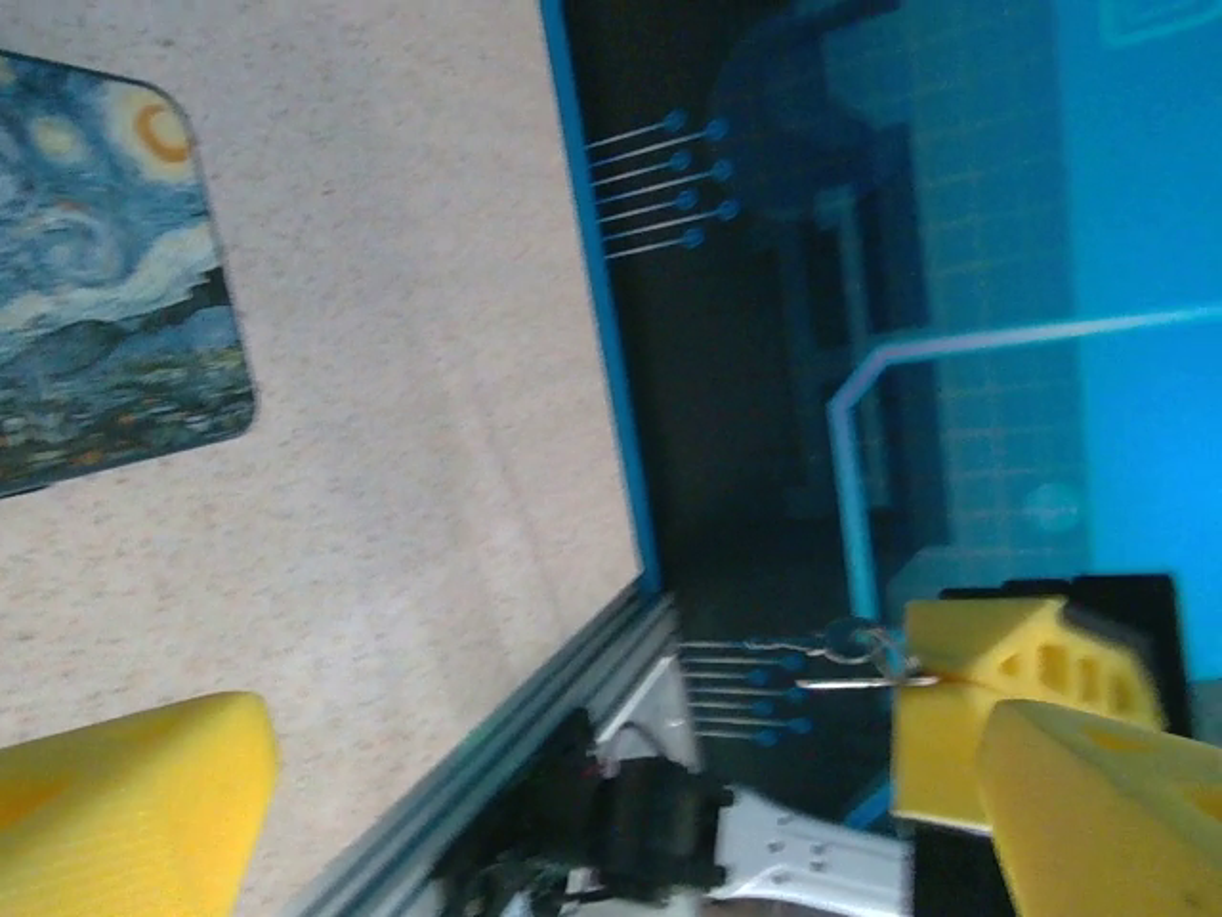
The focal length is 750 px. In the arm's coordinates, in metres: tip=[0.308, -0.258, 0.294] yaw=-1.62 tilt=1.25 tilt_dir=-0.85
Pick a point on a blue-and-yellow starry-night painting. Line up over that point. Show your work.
Blue-and-yellow starry-night painting: at (121, 348)
Spot straight below the gripper: left of the picture
Offset right in the picture ~ 0.042 m
Offset up in the picture ~ 0.105 m
Picture right, in the arm's axes = (cos(yaw), sin(yaw)) = (cos(-1.62), sin(-1.62)) = (-0.049, -0.999)
Picture up, in the arm's axes = (-sin(yaw), cos(yaw)) = (0.999, -0.049)
Move = offset right * picture right + offset up * picture up = 0.042 * (-0.049, -0.999) + 0.105 * (0.999, -0.049) = (0.103, -0.047) m
New position = tip + move = (0.308, -0.258) + (0.103, -0.047) = (0.411, -0.305) m
Length of the move = sqrt(0.103**2 + (-0.047)**2) = 0.113 m
Lined up before the move (within 0.02 m)? 0.113 >= 0.02, so no
